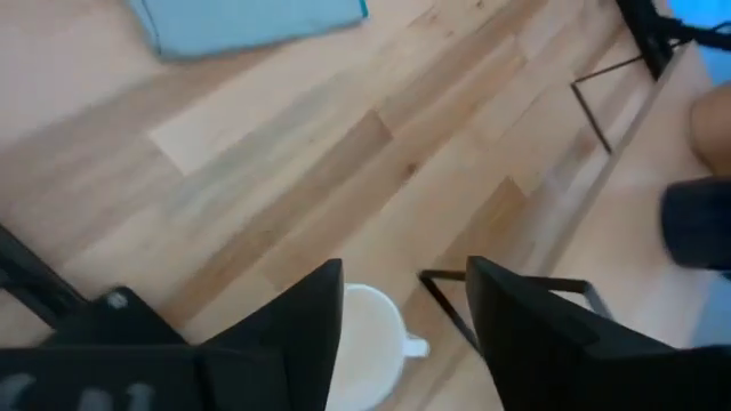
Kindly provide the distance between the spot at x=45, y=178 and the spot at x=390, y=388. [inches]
11.2in
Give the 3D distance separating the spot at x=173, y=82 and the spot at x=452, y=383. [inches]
15.9in
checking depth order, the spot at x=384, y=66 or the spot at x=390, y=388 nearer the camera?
the spot at x=390, y=388
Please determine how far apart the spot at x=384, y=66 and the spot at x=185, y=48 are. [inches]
8.1in
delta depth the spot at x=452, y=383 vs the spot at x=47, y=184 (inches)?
6.0in
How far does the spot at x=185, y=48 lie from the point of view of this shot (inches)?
11.6in
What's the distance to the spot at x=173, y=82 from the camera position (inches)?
11.9in
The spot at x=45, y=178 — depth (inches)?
10.0in
